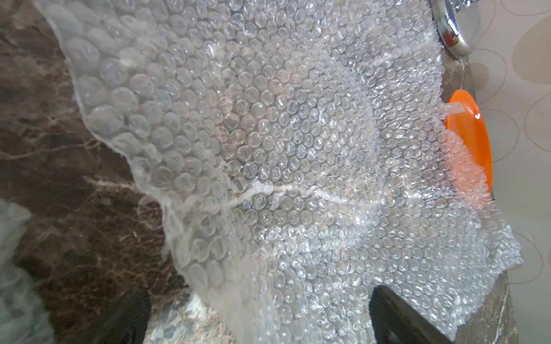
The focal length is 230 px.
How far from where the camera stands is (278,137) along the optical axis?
0.158 metres

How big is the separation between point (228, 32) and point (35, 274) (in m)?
0.150

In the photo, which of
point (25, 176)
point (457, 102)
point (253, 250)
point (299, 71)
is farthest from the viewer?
point (457, 102)

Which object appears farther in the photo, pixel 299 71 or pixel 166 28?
pixel 299 71

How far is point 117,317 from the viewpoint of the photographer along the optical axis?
0.234 feet

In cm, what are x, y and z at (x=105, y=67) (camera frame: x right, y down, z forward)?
(-8.1, -4.7, 10.1)

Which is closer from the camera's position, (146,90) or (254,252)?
(146,90)

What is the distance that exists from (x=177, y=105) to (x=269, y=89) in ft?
0.214

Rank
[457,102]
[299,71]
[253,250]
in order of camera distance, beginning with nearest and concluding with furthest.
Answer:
1. [253,250]
2. [299,71]
3. [457,102]

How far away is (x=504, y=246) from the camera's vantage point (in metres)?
0.234

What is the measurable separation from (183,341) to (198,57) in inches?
5.68

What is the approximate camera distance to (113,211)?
97 mm

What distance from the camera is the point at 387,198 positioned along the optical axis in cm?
22.9

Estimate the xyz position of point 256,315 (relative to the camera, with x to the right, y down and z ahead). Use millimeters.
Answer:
(-12, 81, 135)

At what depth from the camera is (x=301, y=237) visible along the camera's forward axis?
0.161 m

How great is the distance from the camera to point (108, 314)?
0.072 meters

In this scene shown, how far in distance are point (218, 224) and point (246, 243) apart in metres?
0.022

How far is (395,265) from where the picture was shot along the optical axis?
0.714 feet

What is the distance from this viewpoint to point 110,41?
103 millimetres

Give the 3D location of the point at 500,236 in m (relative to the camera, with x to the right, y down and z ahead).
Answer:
(0.216, 0.058, 0.235)

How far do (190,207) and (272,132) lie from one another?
72 mm

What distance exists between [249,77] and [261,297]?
0.433 ft

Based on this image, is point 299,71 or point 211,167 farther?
point 299,71
